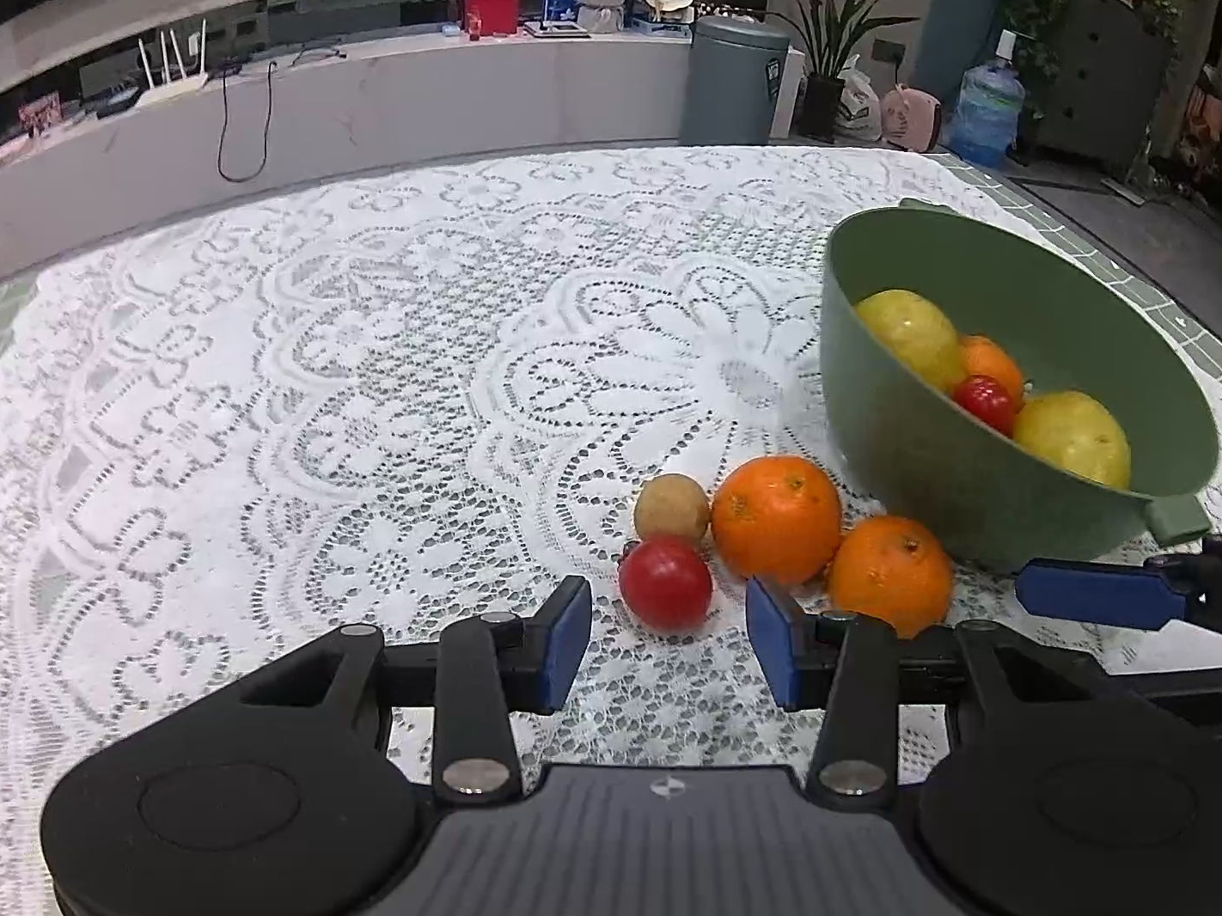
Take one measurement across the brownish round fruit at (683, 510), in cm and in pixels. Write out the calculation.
Real size: about 2.5 cm
Edges: (636, 502), (709, 515)
Apparent size = sqrt((709 - 636)^2 + (515 - 502)^2) = 74 px
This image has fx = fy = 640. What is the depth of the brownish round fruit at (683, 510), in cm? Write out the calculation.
Distance from the camera = focal length * real size / apparent size = 640 * 2.5 / 74 = 21.6 cm
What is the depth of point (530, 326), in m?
0.317
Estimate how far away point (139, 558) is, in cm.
18.5
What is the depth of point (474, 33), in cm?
137.1
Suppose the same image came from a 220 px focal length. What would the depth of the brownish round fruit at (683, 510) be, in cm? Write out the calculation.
Distance from the camera = focal length * real size / apparent size = 220 * 2.5 / 74 = 7.4 cm
